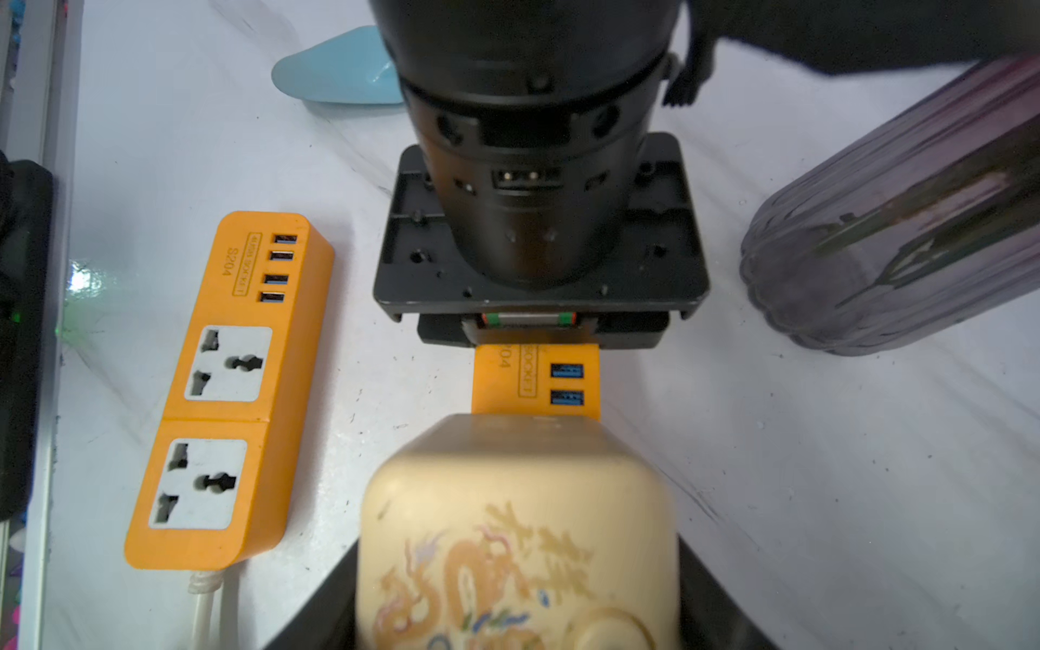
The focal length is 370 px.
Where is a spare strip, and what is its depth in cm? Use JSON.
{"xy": [226, 395], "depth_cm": 16.8}
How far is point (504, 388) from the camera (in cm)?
13.6
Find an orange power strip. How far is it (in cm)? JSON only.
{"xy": [535, 382], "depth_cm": 13.5}
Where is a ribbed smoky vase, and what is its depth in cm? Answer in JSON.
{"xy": [900, 226], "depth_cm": 15.4}
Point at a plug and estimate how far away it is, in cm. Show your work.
Location: (506, 467)
Edge pixels: (361, 532), (675, 532)
Apparent size = 675 − 361 = 314 px
Actual size ≈ 5.4 cm
Depth = focal length × actual size ÷ apparent size = 370 × 5.4 ÷ 314 = 6.4 cm
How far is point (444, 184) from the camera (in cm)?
8.2
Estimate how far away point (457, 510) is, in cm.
6.0
